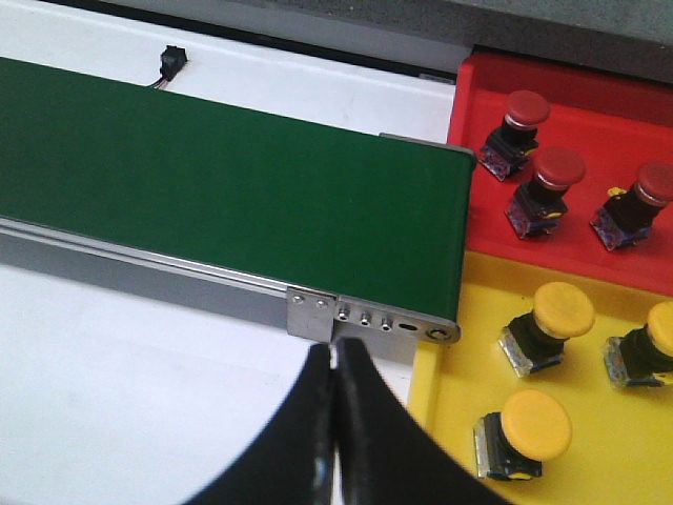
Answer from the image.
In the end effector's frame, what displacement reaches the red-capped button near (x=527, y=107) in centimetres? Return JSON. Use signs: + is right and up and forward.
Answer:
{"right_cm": 15, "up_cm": 2, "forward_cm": 34}
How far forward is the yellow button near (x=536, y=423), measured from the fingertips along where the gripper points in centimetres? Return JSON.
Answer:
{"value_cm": 13}
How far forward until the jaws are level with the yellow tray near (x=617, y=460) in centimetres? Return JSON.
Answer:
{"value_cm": 18}
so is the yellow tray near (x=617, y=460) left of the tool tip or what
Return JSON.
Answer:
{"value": false}
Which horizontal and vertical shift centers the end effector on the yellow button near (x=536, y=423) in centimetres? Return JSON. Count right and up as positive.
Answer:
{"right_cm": 11, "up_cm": -12}
